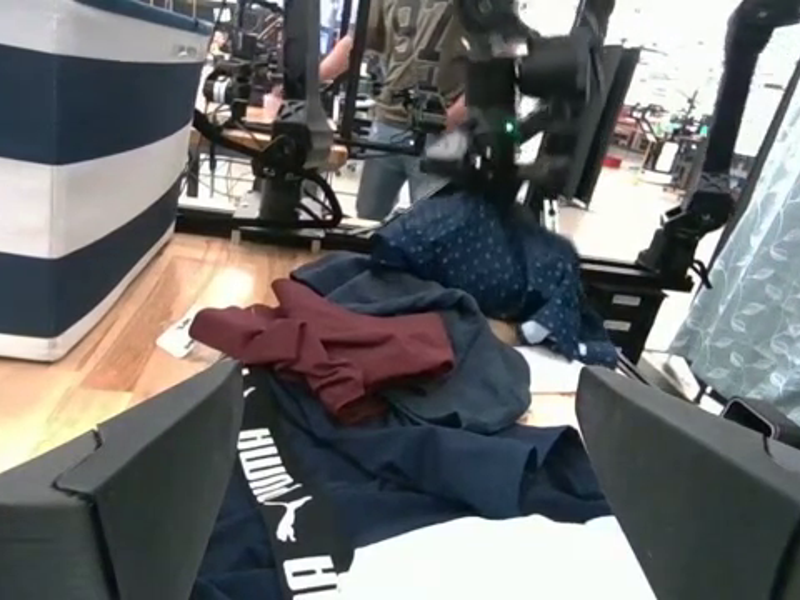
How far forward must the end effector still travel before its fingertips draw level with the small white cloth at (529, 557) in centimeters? 12.1
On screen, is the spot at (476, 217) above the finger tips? yes
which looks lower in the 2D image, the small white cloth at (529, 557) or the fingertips the small white cloth at (529, 557)
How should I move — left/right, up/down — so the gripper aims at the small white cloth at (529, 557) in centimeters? right by 7.5, down by 16.3
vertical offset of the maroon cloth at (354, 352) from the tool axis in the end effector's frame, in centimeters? down by 13.1
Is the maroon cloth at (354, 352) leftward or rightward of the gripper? left
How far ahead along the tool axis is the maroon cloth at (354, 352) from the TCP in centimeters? 30.4
